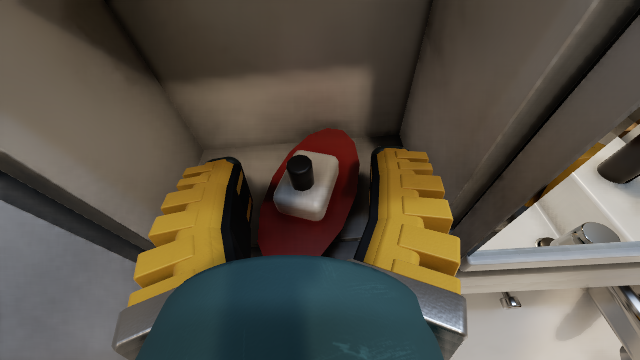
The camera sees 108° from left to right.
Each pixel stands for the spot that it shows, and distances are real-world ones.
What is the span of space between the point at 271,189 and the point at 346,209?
0.159 feet

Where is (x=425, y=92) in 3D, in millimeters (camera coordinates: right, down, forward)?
(64, -53, 144)

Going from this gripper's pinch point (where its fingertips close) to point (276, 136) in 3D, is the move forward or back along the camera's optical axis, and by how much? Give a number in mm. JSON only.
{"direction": "forward", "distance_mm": 81}

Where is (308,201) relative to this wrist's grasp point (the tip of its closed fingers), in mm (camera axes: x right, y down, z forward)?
(1, 7, 1)

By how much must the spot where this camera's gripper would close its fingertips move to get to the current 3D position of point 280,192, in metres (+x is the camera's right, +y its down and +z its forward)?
(-0.014, 0.003, 0.005)

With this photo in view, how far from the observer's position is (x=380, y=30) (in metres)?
0.137

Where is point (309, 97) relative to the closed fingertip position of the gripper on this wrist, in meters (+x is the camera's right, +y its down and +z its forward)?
(-0.001, -0.064, 0.053)

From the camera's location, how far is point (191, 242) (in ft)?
0.237

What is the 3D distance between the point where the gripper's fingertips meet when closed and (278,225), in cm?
3.0

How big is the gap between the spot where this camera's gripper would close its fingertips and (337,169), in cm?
2.8

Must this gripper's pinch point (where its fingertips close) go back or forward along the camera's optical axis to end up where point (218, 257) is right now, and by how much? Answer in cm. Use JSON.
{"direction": "back", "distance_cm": 4.9}

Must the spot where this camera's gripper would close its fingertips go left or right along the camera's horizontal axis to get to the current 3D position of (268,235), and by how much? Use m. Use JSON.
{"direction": "left", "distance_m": 0.022}

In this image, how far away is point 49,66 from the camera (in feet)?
0.313

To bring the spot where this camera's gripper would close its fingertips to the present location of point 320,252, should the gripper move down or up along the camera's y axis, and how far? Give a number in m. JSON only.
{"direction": "down", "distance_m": 0.033}

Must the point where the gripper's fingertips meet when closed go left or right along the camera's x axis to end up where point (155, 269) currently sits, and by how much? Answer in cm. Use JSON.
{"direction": "left", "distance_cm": 4.0}

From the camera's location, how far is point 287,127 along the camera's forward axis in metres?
0.192

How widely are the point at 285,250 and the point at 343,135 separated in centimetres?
9.2

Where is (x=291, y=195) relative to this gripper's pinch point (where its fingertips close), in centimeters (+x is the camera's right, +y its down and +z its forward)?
(-0.8, 0.4, 0.4)

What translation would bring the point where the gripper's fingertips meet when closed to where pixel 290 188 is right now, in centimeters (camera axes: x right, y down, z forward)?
(-0.9, 0.1, 0.6)

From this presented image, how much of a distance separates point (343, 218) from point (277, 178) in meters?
0.051
